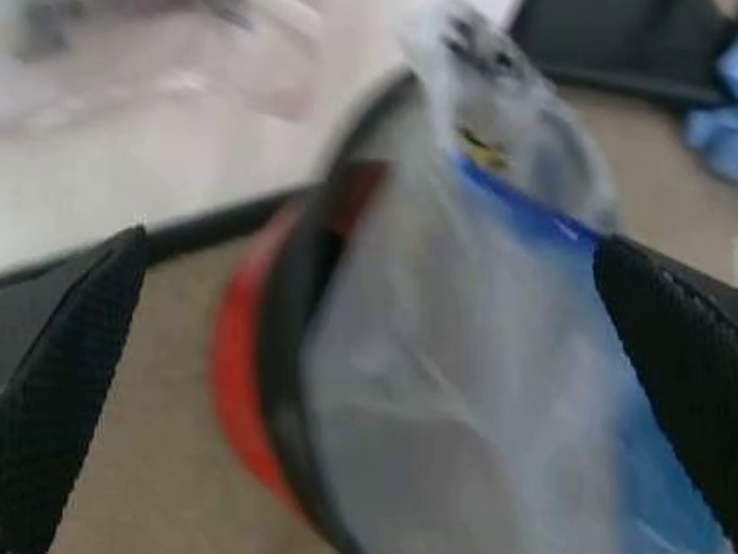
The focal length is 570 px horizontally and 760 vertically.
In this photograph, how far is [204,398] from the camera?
0.628m

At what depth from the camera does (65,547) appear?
1.680ft

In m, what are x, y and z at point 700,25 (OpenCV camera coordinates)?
(0.751, -0.430, 1.323)

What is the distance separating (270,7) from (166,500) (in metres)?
0.376

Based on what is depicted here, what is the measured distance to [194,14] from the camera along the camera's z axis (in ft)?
1.540

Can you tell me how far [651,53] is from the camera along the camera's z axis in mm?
1193

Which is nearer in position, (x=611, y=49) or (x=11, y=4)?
(x=11, y=4)

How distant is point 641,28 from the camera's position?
1232mm

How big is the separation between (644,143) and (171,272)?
0.934 m

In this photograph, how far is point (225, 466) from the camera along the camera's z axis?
602 millimetres

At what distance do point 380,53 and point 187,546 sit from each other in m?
0.454

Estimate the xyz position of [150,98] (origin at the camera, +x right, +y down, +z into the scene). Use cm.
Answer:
(-20.3, -12.4, 50.5)

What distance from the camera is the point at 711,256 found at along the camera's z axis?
104.3 centimetres

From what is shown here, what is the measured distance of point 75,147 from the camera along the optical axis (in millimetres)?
504

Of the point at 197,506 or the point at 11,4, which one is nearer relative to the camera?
the point at 11,4

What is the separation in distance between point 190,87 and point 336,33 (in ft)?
0.563

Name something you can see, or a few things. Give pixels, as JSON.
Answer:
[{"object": "garbage bag", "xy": [503, 345]}, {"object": "trash bin", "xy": [237, 363]}]

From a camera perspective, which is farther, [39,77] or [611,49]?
[611,49]
